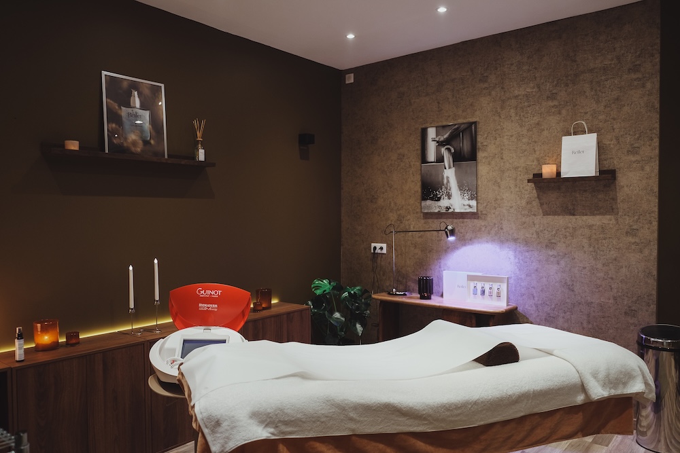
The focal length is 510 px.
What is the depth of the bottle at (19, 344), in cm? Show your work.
Edge pixels: (18, 326), (19, 362)
Real size ≈ 16.7 cm
Size in the image = sqrt((19 - 18)^2 + (362 - 326)^2) = 36 px
Distance = focal length * real size / size in the image = 510 * 16.7 / 36 = 236.6 cm
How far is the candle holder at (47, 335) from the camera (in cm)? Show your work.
Edge pixels: (46, 319), (46, 350)
Real size ≈ 16.3 cm
Size in the image = 350 - 319 = 31 px
Distance = focal length * real size / size in the image = 510 * 16.3 / 31 = 268.2 cm
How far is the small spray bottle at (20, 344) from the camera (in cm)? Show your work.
Edge pixels: (18, 326), (19, 362)
Real size ≈ 16.7 cm
Size in the image = sqrt((19 - 18)^2 + (362 - 326)^2) = 36 px
Distance = focal length * real size / size in the image = 510 * 16.7 / 36 = 236.6 cm
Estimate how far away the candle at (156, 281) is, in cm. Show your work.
Edge pixels: (156, 258), (157, 304)
Real size ≈ 28.0 cm
Size in the image = sqrt((157 - 156)^2 + (304 - 258)^2) = 46 px
Distance = focal length * real size / size in the image = 510 * 28.0 / 46 = 310.4 cm
